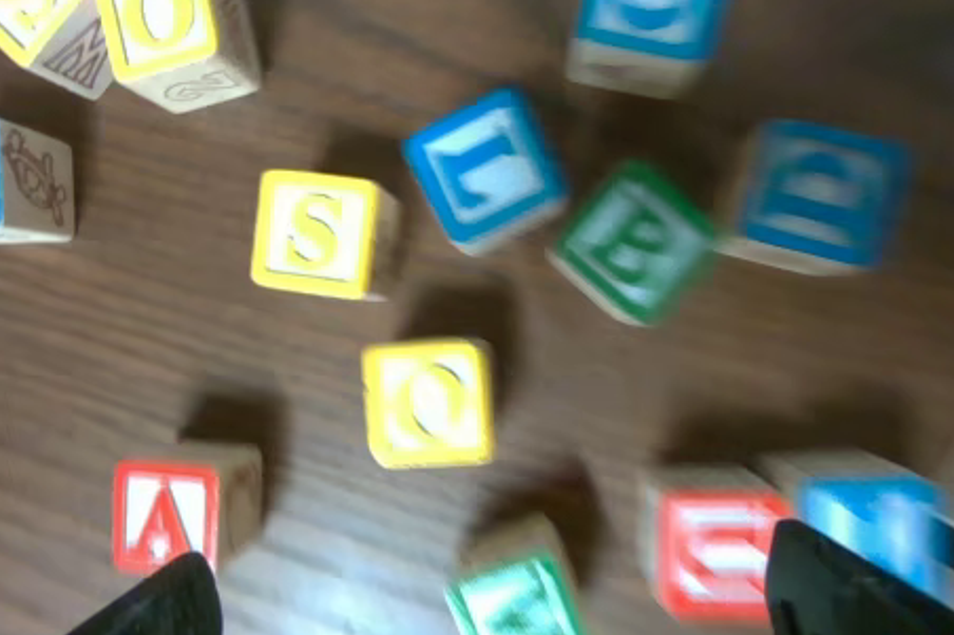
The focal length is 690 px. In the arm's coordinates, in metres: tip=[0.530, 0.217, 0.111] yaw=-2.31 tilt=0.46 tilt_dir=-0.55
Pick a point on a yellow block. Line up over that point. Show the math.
Yellow block: at (20, 3)
Going straight down, the gripper lands at: (505, 472)
Error right in the image ≈ -0.126 m
Error up in the image ≈ 0.128 m
Image right, in the arm's axes = (cos(yaw), sin(yaw)) = (cos(-2.31), sin(-2.31)) = (-0.674, -0.739)
Image up, in the arm's axes = (-sin(yaw), cos(yaw)) = (0.739, -0.674)
Move = error right × image right + error up × image up = -0.126 × (-0.674, -0.739) + 0.128 × (0.739, -0.674) = (0.180, 0.007) m
Target = tip + move = (0.530, 0.217) + (0.180, 0.007) = (0.710, 0.224) m
Distance to move = √(0.180² + 0.007²) = 0.180 m
Lined up before the move (within 0.02 m)? 0.180 ≥ 0.02, so no
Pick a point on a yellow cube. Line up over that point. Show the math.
Yellow cube: at (427, 378)
Going straight down, the gripper lands at: (505, 472)
Error right in the image ≈ -0.018 m
Error up in the image ≈ 0.028 m
Image right, in the arm's axes = (cos(yaw), sin(yaw)) = (cos(-2.31), sin(-2.31)) = (-0.674, -0.739)
Image up, in the arm's axes = (-sin(yaw), cos(yaw)) = (0.739, -0.674)
Move = error right × image right + error up × image up = -0.018 × (-0.674, -0.739) + 0.028 × (0.739, -0.674) = (0.033, -0.006) m
Target = tip + move = (0.530, 0.217) + (0.033, -0.006) = (0.563, 0.211) m
Distance to move = √(0.033² + (-0.006)²) = 0.034 m
Lined up before the move (within 0.02 m)? 0.034 ≥ 0.02, so no
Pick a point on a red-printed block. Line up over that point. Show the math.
Red-printed block: at (718, 526)
Going straight down, the gripper lands at: (505, 472)
Error right in the image ≈ 0.053 m
Error up in the image ≈ -0.007 m
Image right, in the arm's axes = (cos(yaw), sin(yaw)) = (cos(-2.31), sin(-2.31)) = (-0.674, -0.739)
Image up, in the arm's axes = (-sin(yaw), cos(yaw)) = (0.739, -0.674)
Move = error right × image right + error up × image up = 0.053 × (-0.674, -0.739) + (-0.007) × (0.739, -0.674) = (-0.041, -0.034) m
Target = tip + move = (0.530, 0.217) + (-0.041, -0.034) = (0.489, 0.183) m
Distance to move = √((-0.041)² + (-0.034)²) = 0.053 m
Lined up before the move (within 0.02 m)? 0.053 ≥ 0.02, so no
